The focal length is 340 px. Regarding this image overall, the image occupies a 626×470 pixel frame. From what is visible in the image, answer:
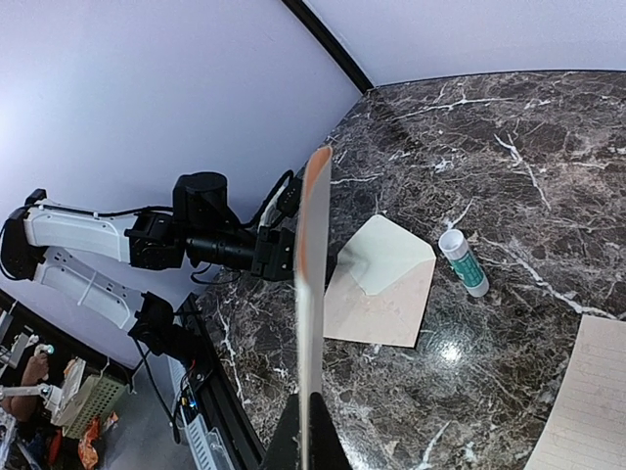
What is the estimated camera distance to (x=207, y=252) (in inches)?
17.44

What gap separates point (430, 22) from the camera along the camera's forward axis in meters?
0.529

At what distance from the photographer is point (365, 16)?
0.631 m

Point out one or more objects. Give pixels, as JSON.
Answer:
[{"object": "letter", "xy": [313, 295]}]

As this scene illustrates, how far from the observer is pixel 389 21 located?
599 millimetres

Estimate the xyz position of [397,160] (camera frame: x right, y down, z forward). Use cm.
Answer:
(16.1, -12.9, 55.0)

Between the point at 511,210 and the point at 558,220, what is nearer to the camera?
the point at 558,220

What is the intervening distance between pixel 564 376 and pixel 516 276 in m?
0.115

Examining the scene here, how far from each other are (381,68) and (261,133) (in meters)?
0.351

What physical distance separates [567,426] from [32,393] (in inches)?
61.17

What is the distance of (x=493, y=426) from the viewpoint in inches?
8.71

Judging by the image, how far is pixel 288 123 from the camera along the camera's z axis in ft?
2.626

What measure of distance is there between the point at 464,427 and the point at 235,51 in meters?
0.813

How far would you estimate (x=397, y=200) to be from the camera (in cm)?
48.9

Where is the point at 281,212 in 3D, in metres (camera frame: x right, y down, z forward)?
(-0.031, -0.031, 0.458)

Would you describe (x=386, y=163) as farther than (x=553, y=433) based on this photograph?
Yes

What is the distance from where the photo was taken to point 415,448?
255mm

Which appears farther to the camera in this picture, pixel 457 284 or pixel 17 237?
pixel 17 237
